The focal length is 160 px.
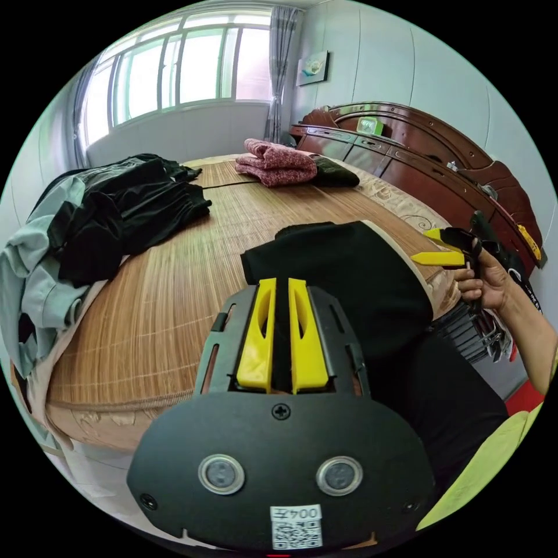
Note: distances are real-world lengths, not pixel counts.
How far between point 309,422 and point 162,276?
0.383 metres

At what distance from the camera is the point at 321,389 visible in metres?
0.061

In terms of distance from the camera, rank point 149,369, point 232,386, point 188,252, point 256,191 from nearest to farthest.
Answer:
point 232,386 < point 149,369 < point 188,252 < point 256,191

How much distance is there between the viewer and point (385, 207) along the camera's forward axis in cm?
67.5

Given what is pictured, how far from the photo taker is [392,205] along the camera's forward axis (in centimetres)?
65.9

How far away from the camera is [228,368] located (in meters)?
0.064

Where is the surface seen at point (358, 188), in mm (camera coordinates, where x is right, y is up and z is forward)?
(446, 550, 792)

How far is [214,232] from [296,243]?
24.8 centimetres

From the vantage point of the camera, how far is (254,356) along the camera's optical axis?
70mm

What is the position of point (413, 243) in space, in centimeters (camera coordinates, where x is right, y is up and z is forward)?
(48.3, 14.7, 47.5)

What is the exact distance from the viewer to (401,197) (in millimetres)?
648

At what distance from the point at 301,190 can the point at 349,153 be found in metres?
0.716

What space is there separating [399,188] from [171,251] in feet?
3.612

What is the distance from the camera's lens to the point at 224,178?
0.716 meters

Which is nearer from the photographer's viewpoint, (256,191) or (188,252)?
(188,252)

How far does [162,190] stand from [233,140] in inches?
84.64

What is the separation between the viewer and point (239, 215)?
484 millimetres

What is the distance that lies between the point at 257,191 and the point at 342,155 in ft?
2.913

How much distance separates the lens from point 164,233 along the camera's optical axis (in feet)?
1.287

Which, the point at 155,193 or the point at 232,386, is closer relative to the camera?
the point at 232,386

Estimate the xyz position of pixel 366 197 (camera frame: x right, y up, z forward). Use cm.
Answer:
(45.1, 46.0, 73.4)

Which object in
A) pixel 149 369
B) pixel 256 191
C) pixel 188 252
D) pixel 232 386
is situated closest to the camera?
pixel 232 386

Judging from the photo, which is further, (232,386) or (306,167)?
(306,167)
